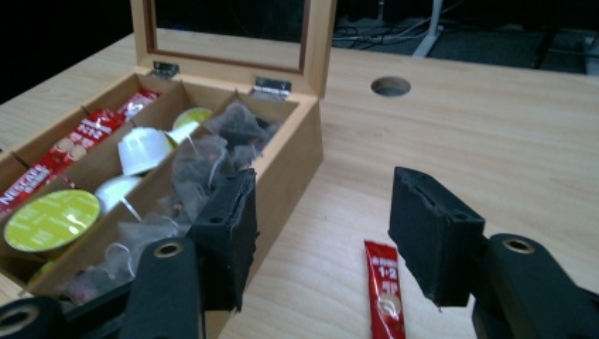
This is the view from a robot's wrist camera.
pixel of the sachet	x=383, y=293
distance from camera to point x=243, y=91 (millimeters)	285
